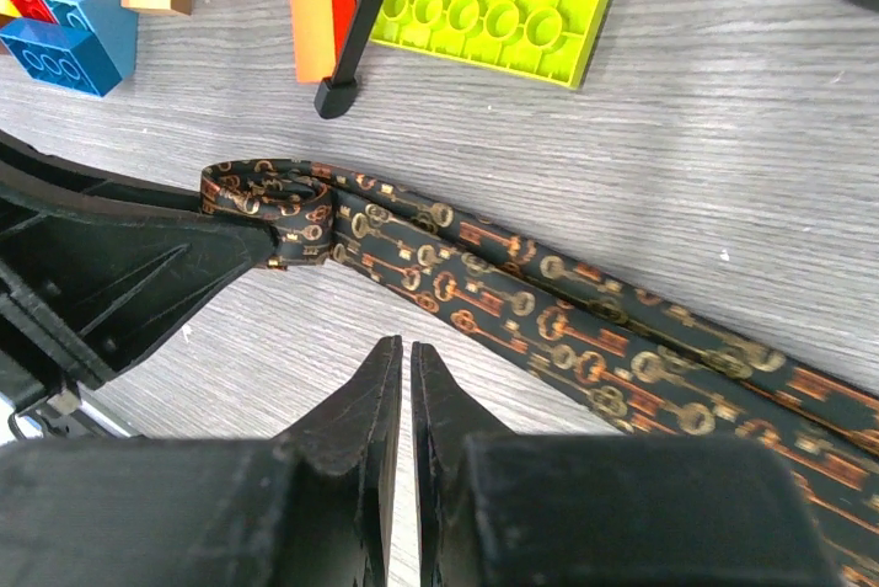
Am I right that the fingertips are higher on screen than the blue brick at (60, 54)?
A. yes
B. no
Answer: B.
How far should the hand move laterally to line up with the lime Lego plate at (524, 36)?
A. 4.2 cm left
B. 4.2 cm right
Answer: B.
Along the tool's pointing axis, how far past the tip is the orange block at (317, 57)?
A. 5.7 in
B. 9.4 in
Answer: A.
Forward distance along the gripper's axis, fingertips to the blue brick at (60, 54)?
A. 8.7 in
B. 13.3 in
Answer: A.
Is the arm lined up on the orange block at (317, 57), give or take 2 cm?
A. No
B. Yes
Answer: A.
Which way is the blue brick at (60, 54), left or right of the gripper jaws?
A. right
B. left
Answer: B.
